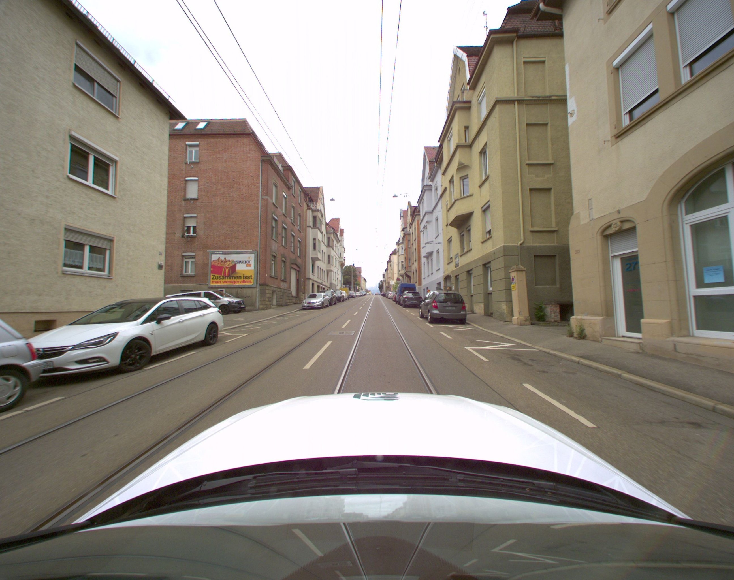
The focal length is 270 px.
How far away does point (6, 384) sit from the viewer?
3688 millimetres

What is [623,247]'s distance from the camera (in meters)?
7.03

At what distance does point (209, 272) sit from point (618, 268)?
24826 millimetres

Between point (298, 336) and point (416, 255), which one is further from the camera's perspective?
point (416, 255)

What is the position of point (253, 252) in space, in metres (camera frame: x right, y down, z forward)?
(-9.73, -2.90, 22.52)

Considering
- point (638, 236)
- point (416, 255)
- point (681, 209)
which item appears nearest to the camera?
point (681, 209)

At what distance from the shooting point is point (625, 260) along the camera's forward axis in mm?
7213

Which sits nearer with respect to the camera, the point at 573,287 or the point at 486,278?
the point at 573,287

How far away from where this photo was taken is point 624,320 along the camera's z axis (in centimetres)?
716

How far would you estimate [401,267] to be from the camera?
5834 centimetres

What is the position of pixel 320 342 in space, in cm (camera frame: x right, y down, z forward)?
(-152, 160, 815)

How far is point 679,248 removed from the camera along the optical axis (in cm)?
573

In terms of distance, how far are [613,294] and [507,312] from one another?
5.38 meters

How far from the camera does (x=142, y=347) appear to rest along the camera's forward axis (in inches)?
222

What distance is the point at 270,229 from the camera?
23.3 m

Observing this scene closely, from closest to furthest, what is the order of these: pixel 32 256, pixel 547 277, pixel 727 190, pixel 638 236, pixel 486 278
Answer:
pixel 727 190
pixel 638 236
pixel 32 256
pixel 547 277
pixel 486 278

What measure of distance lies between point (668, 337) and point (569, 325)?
280cm

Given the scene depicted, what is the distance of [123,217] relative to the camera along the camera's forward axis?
977cm

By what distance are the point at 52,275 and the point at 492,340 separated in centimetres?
1286

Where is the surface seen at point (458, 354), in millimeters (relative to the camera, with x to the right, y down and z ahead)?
(2054, 1573, 6569)

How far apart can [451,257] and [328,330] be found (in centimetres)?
1539

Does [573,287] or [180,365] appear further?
[573,287]

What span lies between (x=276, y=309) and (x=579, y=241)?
68.4ft
